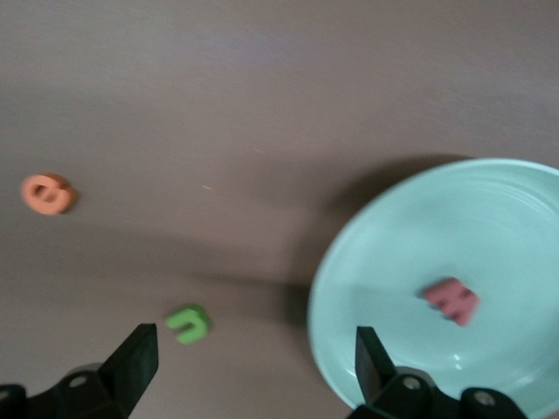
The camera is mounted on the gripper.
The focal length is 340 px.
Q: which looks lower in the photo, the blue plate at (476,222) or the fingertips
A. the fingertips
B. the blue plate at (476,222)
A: A
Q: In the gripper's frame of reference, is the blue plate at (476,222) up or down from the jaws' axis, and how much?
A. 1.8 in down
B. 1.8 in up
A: B
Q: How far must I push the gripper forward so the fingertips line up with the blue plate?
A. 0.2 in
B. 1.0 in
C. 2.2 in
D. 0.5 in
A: C
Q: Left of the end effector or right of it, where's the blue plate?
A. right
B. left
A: A
